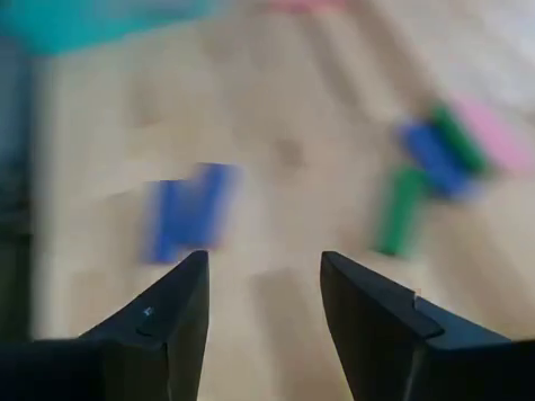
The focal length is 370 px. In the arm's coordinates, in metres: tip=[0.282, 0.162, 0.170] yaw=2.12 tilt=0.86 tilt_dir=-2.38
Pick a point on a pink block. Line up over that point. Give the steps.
Pink block: at (493, 134)
Where the gripper would land: (311, 340)
Offset right in the picture ≈ 0.157 m
Offset up in the picture ≈ 0.149 m
Picture right, in the arm's axes = (cos(yaw), sin(yaw)) = (cos(2.12), sin(2.12)) = (-0.522, 0.853)
Picture up, in the arm's axes = (-sin(yaw), cos(yaw)) = (-0.853, -0.522)
Move = offset right × picture right + offset up × picture up = 0.157 × (-0.522, 0.853) + 0.149 × (-0.853, -0.522) = (-0.209, 0.056) m
Target = tip + move = (0.282, 0.162) + (-0.209, 0.056) = (0.073, 0.218) m
Length of the move = √((-0.209)² + 0.056²) = 0.216 m
Lined up already (within 0.02 m)? 0.216 ≥ 0.02, so no
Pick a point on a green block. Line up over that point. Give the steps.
Green block: at (408, 187)
Where the gripper would land: (311, 340)
Offset right in the picture ≈ 0.085 m
Offset up in the picture ≈ 0.110 m
Picture right, in the arm's axes = (cos(yaw), sin(yaw)) = (cos(2.12), sin(2.12)) = (-0.522, 0.853)
Picture up, in the arm's axes = (-sin(yaw), cos(yaw)) = (-0.853, -0.522)
Move = offset right × picture right + offset up × picture up = 0.085 × (-0.522, 0.853) + 0.110 × (-0.853, -0.522) = (-0.138, 0.015) m
Target = tip + move = (0.282, 0.162) + (-0.138, 0.015) = (0.144, 0.177) m
Length of the move = √((-0.138)² + 0.015²) = 0.139 m
Lined up already (within 0.02 m)? 0.139 ≥ 0.02, so no
